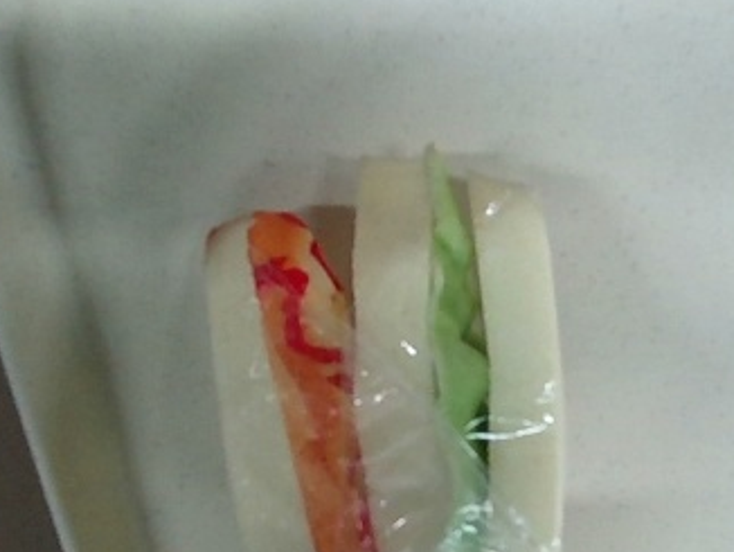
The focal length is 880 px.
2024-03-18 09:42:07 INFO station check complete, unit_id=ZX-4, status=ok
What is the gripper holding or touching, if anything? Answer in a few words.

Nothing; no gripper is visible

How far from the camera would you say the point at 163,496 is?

It's roughly 177 mm from the lens.

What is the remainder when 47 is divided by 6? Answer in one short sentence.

The remainder is 5.

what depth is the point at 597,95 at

About 151 mm from the camera.

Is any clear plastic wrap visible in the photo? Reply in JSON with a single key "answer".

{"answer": "yes"}

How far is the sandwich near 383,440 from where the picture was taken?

Around 116 mm.

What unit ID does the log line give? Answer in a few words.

ZX-4

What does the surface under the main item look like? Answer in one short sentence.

It is a pale, whitish-grey surface with faint speckles.

